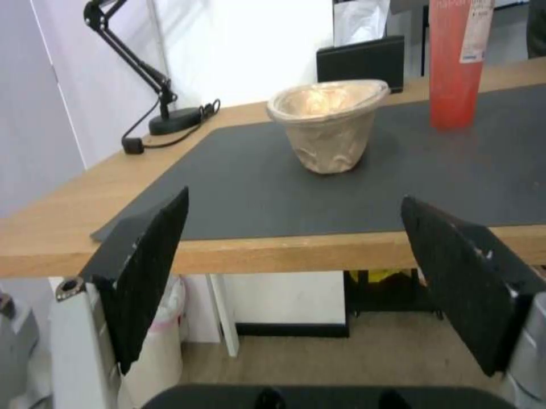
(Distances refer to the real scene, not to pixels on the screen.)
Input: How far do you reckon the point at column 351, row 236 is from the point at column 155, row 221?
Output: 17.9 cm.
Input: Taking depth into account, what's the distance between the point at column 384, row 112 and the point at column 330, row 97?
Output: 14.8 cm.
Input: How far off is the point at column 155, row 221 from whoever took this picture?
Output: 10.0 cm.
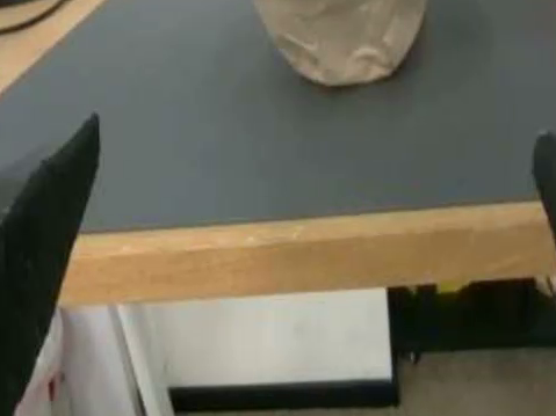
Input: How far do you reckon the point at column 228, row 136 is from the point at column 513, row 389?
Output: 97.2 cm.
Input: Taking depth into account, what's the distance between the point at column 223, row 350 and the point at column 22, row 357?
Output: 106.9 cm.
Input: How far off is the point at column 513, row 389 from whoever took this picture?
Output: 110.7 cm.
